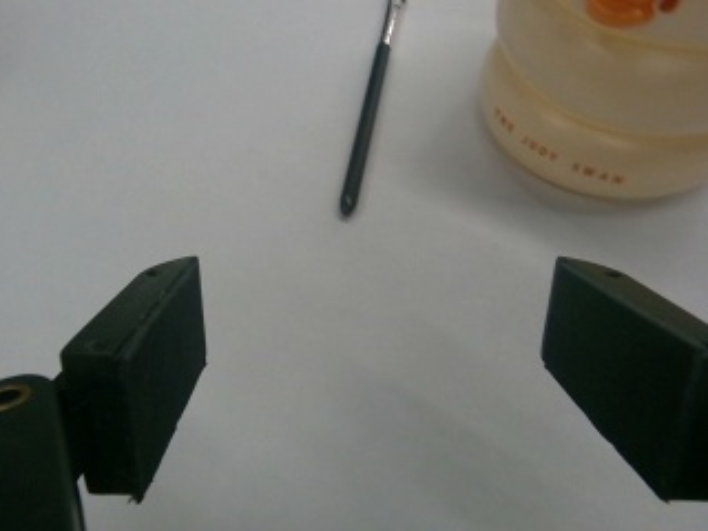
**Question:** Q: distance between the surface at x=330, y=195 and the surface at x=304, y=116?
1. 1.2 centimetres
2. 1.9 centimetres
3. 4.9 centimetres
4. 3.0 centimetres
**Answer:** 3

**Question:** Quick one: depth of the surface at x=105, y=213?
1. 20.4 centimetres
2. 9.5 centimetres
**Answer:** 1

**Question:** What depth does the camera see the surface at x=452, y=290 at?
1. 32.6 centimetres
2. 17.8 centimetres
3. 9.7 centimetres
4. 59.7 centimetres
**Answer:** 2

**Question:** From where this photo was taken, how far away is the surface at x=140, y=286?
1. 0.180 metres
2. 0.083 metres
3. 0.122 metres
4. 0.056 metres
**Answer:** 2

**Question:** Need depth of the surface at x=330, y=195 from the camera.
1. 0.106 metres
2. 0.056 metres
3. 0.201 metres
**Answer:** 3

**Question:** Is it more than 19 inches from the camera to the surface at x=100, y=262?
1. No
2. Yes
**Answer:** 1

